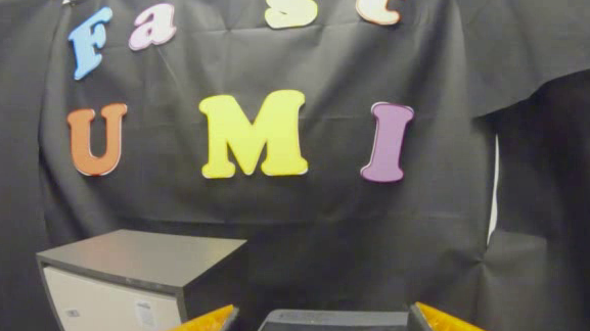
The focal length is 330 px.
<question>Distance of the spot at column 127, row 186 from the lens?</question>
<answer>44in</answer>
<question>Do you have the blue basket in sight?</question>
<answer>nope</answer>
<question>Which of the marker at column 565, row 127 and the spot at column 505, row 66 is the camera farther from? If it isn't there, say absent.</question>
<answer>absent</answer>
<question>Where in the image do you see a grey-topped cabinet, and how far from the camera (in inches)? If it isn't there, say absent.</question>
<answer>column 128, row 292, 18in</answer>
